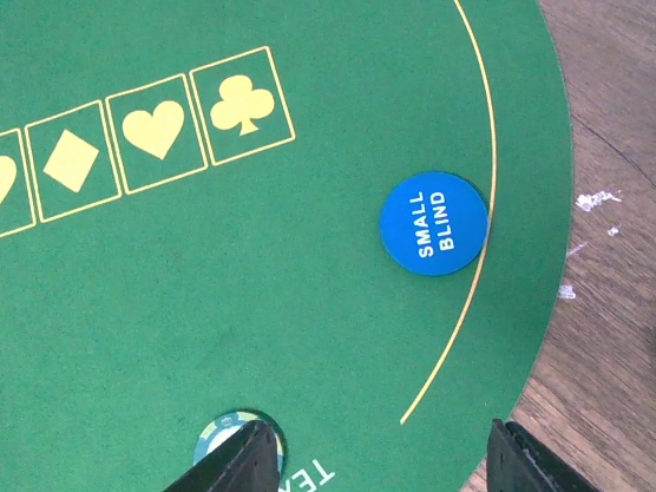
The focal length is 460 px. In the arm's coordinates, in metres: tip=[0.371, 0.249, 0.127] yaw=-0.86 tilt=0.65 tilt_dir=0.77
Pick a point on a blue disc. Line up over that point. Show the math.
Blue disc: at (433, 218)
Spot straight below the gripper: (394, 414)
Gap right in the image: about 0.018 m
Gap up in the image: about 0.086 m
Image right, in the arm's axes = (cos(yaw), sin(yaw)) = (cos(-0.86), sin(-0.86)) = (0.652, -0.758)
Image up, in the arm's axes = (-sin(yaw), cos(yaw)) = (0.758, 0.652)
Move = gap right * image right + gap up * image up = 0.018 * (0.652, -0.758) + 0.086 * (0.758, 0.652) = (0.077, 0.042) m
New position = tip + move = (0.371, 0.249) + (0.077, 0.042) = (0.448, 0.291) m
Length of the move = sqrt(0.077^2 + 0.042^2) = 0.088 m
Lined up to begin with (within 0.02 m)? 0.088 >= 0.02, so no
